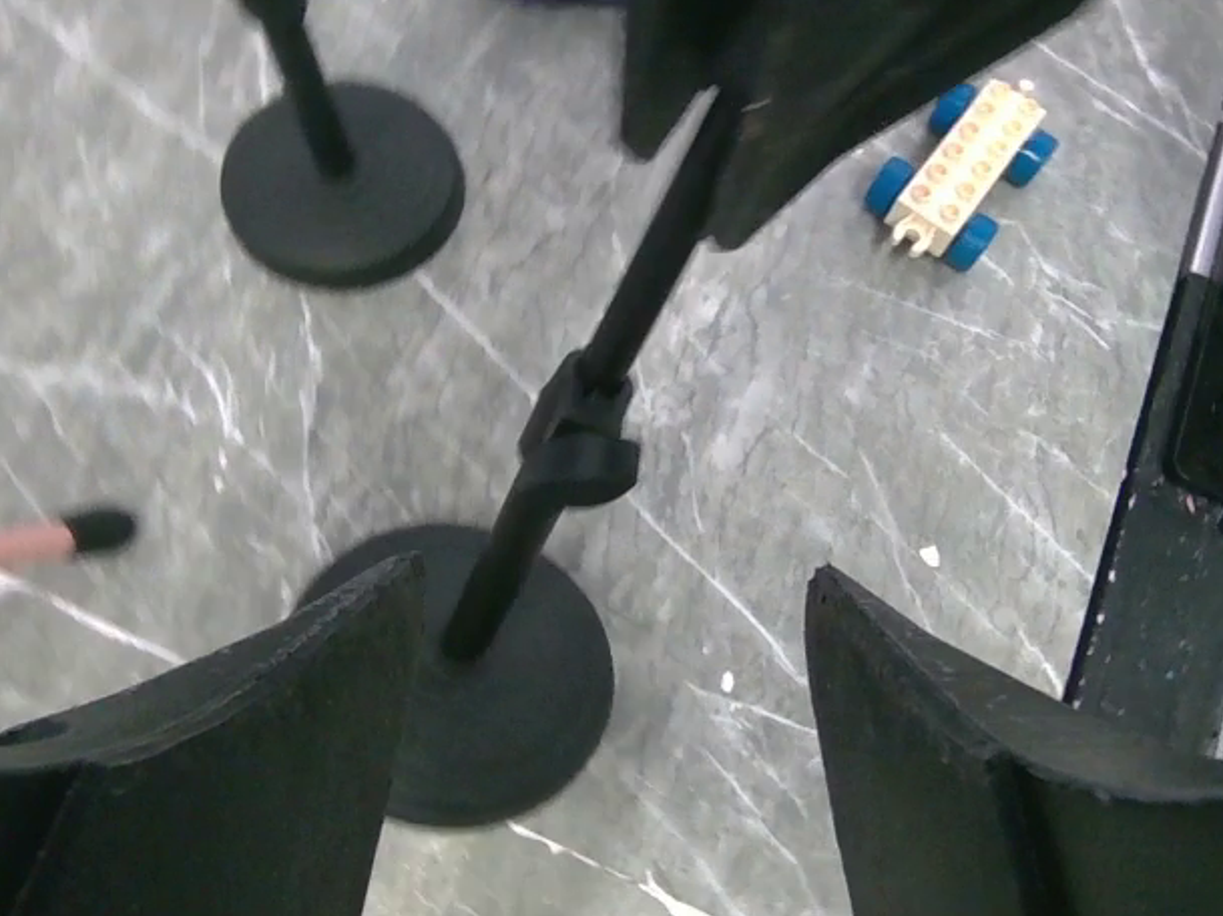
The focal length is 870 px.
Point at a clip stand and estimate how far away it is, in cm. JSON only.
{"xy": [340, 177], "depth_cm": 39.3}
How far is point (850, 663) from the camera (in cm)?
11.3
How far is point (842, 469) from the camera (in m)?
0.390
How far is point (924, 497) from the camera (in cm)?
38.9
